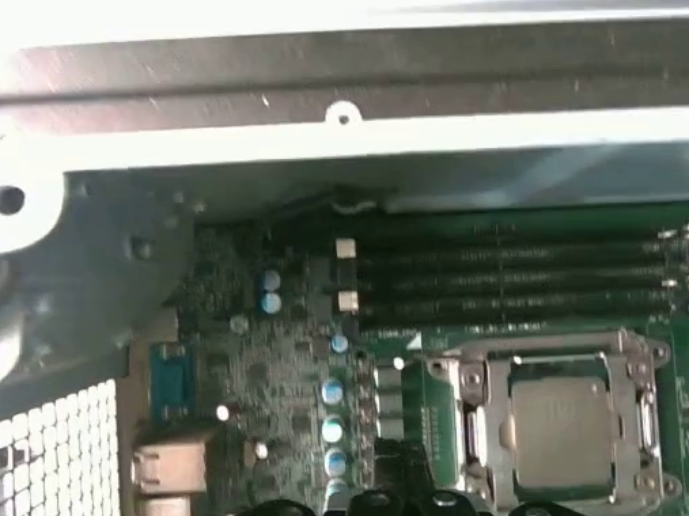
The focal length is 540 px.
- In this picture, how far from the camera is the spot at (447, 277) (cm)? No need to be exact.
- 22 cm
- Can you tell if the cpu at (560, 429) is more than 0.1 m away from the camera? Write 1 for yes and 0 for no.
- 1
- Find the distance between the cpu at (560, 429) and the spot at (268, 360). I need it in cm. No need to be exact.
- 12 cm
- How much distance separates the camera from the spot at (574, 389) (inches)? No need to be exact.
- 8 in
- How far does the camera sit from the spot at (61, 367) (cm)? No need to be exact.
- 14 cm
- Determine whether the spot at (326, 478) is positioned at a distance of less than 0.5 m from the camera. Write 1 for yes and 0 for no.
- 1
